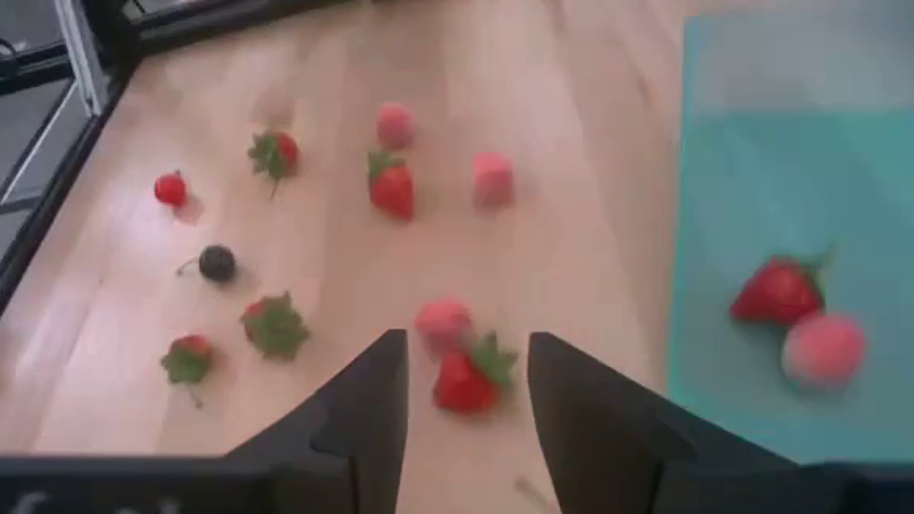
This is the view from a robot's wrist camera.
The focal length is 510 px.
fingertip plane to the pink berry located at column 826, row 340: 10 cm
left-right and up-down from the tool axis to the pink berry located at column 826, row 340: 16 cm right, 4 cm down
